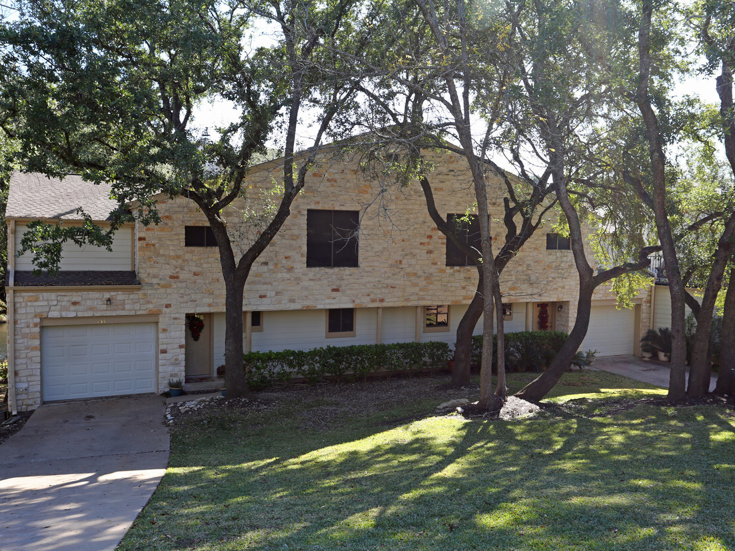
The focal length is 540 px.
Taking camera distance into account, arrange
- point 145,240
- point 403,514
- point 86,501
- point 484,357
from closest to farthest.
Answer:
point 403,514 → point 86,501 → point 484,357 → point 145,240

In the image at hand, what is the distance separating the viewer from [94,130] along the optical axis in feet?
36.3

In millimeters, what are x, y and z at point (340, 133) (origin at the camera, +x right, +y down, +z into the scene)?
(-661, -3439, 13118)

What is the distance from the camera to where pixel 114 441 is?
10.6 m

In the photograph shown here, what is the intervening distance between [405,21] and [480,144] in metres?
3.44

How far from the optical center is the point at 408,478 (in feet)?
24.0

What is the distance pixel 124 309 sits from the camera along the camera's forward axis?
13.8m

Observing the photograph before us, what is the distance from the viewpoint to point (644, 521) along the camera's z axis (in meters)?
5.16

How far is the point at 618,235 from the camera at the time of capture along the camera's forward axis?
46.8 ft

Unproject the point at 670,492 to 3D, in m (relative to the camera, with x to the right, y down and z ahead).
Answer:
(3.35, 2.40, 6.00)

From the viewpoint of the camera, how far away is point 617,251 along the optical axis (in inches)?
617

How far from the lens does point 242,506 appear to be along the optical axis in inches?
255

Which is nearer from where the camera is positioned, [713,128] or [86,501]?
[86,501]

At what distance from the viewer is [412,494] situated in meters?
6.46

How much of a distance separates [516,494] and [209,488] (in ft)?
13.5

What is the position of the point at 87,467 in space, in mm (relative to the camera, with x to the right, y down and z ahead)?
(-4687, 3214, 9079)

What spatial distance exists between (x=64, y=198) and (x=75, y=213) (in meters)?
1.27

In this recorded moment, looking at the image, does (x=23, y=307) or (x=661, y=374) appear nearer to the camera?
(x=23, y=307)

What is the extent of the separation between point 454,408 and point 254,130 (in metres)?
7.70

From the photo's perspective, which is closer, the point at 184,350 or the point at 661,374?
the point at 184,350

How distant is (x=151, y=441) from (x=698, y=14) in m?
13.8

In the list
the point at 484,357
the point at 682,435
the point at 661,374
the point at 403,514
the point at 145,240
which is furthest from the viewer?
the point at 661,374

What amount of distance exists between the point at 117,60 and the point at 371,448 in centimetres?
914
